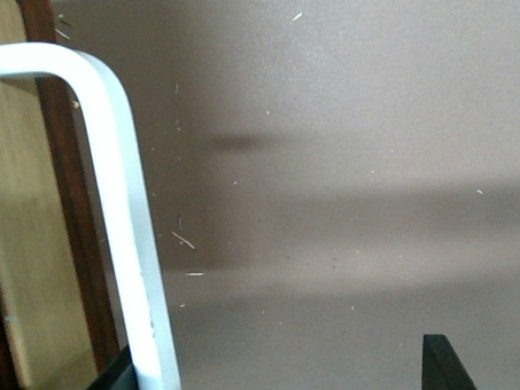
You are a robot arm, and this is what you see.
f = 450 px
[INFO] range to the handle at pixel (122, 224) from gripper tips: 8 cm
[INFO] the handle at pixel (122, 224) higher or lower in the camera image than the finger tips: higher
